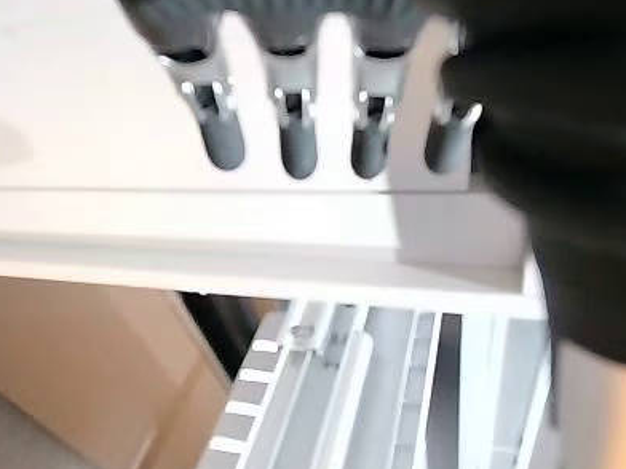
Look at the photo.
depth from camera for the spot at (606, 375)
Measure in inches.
2.6

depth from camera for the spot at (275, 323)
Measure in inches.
20.4

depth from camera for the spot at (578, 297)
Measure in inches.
2.5

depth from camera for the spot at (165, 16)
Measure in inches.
3.8

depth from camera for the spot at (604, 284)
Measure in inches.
2.4

